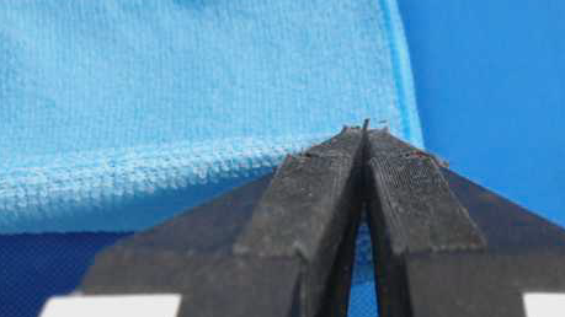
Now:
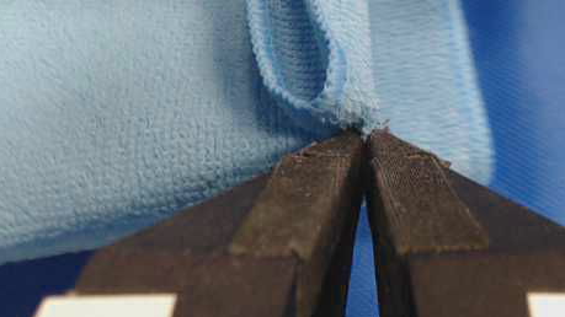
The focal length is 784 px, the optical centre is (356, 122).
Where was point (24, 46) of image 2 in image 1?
out of view
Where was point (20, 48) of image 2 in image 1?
out of view
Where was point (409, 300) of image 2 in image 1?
on the gripper
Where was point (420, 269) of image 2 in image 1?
on the gripper
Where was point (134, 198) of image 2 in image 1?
out of view
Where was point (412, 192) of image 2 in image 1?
on the gripper
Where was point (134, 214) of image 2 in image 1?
out of view
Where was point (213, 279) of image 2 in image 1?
on the gripper
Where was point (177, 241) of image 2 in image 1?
on the gripper
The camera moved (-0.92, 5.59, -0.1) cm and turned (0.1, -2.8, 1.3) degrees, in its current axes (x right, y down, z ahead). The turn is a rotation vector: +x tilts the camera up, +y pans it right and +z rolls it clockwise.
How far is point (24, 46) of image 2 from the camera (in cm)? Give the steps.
Match in image 1: out of view, so can't triangulate
Estimated depth ≈ 19.3 cm
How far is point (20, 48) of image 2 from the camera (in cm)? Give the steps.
Match in image 1: out of view, so can't triangulate
Estimated depth ≈ 19.3 cm
